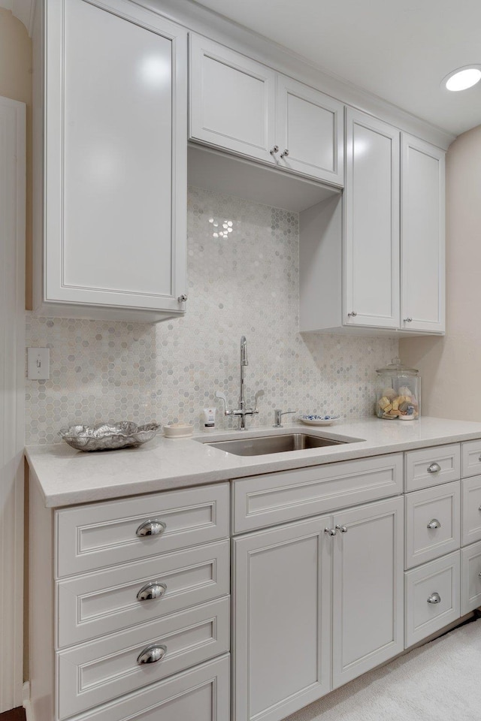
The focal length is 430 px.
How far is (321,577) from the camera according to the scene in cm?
153

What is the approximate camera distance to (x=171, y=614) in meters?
1.19

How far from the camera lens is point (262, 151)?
1.79 m

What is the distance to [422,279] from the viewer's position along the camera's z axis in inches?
97.3

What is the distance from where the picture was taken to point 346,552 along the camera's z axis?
1611mm

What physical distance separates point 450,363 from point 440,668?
1.58 metres

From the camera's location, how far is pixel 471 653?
1.94m

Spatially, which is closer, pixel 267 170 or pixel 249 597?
pixel 249 597

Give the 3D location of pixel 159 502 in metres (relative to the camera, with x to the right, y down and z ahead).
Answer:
(-0.22, 0.39, 1.18)

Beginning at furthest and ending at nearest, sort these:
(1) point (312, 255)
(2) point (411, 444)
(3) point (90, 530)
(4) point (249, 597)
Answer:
(1) point (312, 255)
(2) point (411, 444)
(4) point (249, 597)
(3) point (90, 530)

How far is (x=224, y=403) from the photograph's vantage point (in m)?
2.06

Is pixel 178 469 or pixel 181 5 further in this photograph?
pixel 181 5

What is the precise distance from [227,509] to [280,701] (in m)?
0.71

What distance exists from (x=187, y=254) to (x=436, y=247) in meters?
1.52

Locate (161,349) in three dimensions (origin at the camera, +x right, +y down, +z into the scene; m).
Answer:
(-0.35, -0.05, 1.91)

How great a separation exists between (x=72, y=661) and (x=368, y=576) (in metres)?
1.12

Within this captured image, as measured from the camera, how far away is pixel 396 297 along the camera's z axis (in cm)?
234

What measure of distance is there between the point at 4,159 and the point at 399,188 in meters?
1.91

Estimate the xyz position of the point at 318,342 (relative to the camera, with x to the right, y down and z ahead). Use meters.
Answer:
(0.44, -0.10, 2.44)

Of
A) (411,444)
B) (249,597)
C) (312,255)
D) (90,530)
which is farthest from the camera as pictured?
(312,255)

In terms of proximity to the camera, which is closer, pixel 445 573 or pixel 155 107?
pixel 155 107

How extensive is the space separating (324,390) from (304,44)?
1660 mm

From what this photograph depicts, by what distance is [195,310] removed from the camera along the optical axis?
2006 millimetres
